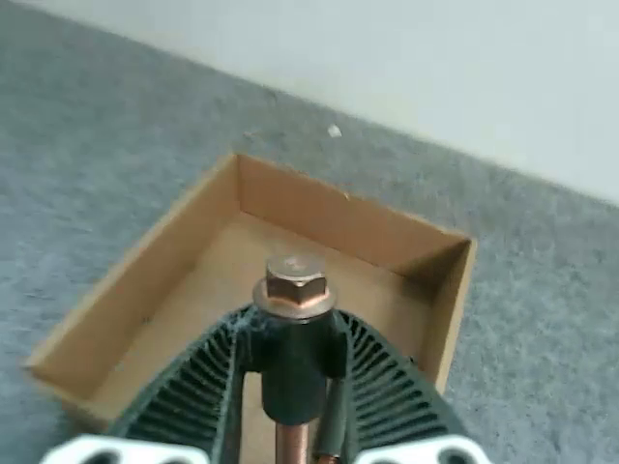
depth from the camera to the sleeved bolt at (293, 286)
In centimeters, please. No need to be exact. The camera is 10 cm from the sleeved bolt at (293, 286).
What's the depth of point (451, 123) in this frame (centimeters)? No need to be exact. I'd say 36 cm.
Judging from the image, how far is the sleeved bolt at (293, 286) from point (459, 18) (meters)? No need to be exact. Just about 0.28 m.
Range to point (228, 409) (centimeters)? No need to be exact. 9 cm.
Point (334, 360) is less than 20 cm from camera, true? Yes
